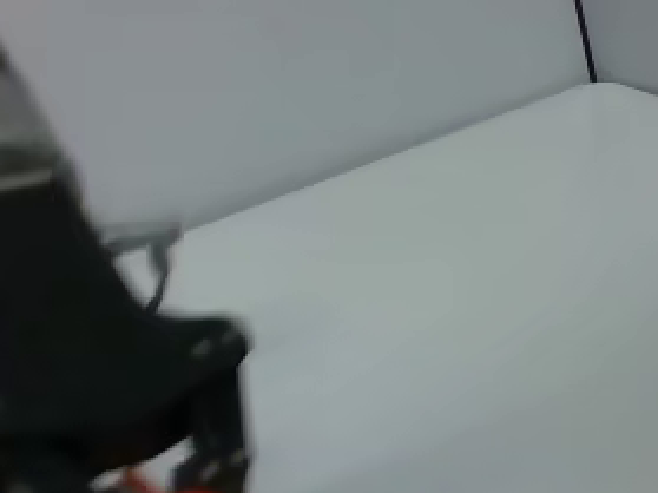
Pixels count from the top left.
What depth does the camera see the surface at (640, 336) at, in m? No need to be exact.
0.64 metres
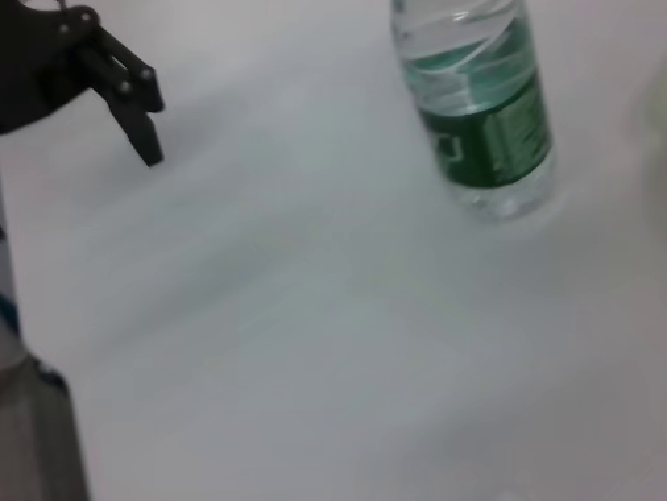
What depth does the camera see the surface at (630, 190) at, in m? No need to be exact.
0.41 metres
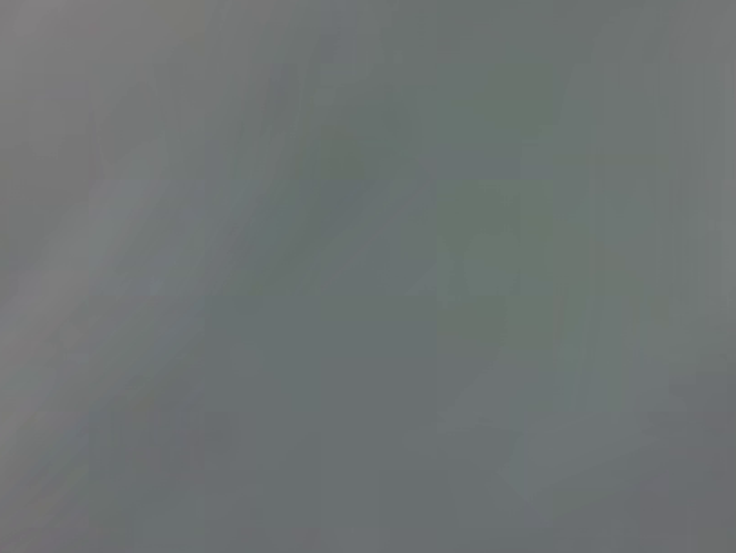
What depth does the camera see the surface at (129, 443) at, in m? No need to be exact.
0.23 metres
